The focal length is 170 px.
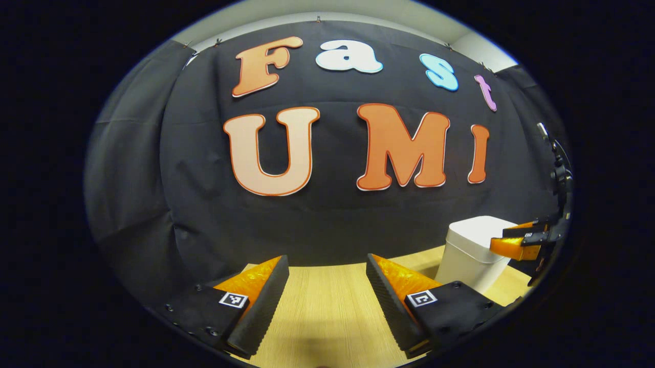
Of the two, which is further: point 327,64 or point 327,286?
point 327,286

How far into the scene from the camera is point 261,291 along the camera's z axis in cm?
7.9

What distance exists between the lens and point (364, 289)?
0.464 metres

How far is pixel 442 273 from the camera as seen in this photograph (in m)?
0.337

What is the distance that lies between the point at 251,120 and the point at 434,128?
62.4 centimetres

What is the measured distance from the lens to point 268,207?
500 mm

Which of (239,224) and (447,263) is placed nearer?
(447,263)

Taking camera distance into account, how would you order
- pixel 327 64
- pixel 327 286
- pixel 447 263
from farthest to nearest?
1. pixel 327 286
2. pixel 327 64
3. pixel 447 263

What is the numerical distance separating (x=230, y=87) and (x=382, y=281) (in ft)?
2.275

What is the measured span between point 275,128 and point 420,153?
18.88 inches

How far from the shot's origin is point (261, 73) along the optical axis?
1.311 feet

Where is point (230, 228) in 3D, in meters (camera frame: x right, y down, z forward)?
(-0.353, 0.169, 0.511)

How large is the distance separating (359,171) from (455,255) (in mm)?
397

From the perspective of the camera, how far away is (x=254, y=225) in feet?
1.692

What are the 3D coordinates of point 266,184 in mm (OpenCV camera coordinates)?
(-184, -12, 475)

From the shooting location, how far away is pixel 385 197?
51.0cm

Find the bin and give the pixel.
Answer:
(473, 253)

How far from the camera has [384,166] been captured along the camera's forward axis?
0.483m
